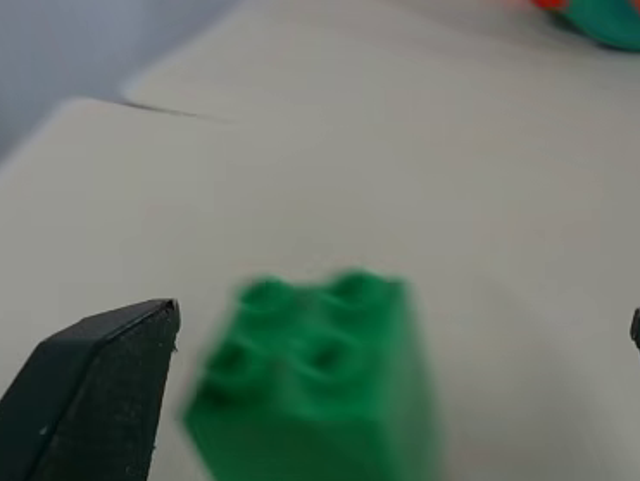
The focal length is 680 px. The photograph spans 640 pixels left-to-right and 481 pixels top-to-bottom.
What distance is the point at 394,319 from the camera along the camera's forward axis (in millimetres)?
121

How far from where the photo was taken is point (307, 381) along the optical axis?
0.108 m

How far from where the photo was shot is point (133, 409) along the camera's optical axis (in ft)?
0.277

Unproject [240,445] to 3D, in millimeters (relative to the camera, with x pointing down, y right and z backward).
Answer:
(33, -13, -109)

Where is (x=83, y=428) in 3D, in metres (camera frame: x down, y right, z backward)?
(0.019, -0.024, -0.070)

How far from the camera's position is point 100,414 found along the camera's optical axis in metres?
0.074

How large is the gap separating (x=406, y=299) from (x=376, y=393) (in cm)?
2.8

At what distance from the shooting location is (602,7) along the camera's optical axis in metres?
0.330

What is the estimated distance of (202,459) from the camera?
11.3 centimetres

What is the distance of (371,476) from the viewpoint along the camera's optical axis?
10.9 centimetres

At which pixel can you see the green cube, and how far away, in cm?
(314, 418), 10.4 cm

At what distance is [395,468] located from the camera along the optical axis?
10.8 centimetres
